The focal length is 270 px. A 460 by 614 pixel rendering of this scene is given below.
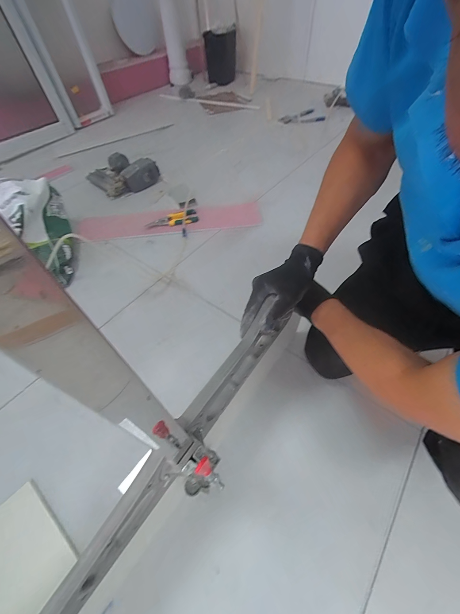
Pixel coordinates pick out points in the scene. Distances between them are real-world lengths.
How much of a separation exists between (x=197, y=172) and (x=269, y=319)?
1.027m

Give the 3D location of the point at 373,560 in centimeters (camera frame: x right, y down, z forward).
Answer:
(24.4, 43.1, 45.8)

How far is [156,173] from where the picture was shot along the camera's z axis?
1162 millimetres

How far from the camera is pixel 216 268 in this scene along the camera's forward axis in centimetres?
89.7

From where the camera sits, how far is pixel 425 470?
0.514m

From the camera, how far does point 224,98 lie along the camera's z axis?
1634mm

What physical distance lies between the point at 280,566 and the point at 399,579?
192 millimetres

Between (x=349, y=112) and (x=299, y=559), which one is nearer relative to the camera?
(x=299, y=559)

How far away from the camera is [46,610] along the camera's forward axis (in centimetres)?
26.2

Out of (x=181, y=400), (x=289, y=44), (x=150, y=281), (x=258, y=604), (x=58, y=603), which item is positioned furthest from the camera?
(x=289, y=44)

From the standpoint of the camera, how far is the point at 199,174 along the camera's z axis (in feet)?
3.912

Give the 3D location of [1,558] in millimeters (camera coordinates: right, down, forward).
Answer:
(-383, 422, 451)

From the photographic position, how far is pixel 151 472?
311 mm

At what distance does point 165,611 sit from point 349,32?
7.655 ft

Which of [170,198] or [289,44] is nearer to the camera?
[170,198]

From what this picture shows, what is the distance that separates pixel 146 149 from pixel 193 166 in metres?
0.371

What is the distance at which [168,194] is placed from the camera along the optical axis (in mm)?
1119

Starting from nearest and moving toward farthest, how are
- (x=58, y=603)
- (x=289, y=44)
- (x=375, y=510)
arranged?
(x=58, y=603)
(x=375, y=510)
(x=289, y=44)

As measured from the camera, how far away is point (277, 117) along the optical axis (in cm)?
143.7

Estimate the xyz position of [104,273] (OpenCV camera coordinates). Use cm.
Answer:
(-41.4, -11.1, 88.4)

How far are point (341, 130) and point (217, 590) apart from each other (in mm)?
1724

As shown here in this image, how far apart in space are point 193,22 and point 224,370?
2.452 meters

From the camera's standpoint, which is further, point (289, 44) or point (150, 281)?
point (289, 44)
